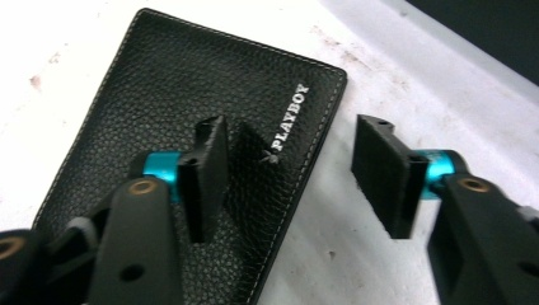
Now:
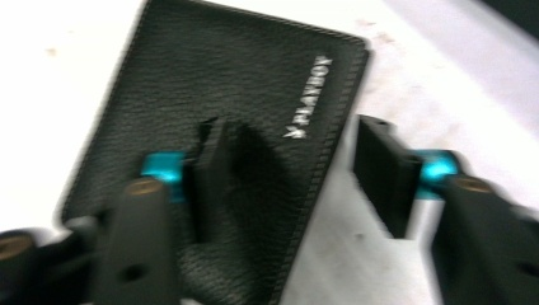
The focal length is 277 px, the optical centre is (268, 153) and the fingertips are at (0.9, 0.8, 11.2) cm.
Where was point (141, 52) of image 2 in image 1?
[125, 69]
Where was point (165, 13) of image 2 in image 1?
[152, 32]
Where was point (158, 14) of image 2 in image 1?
[145, 33]
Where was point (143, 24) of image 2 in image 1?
[127, 41]
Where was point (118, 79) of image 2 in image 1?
[100, 94]
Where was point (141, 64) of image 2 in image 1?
[124, 80]
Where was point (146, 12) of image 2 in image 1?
[132, 29]
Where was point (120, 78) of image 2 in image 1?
[102, 92]
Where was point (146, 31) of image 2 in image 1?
[131, 48]
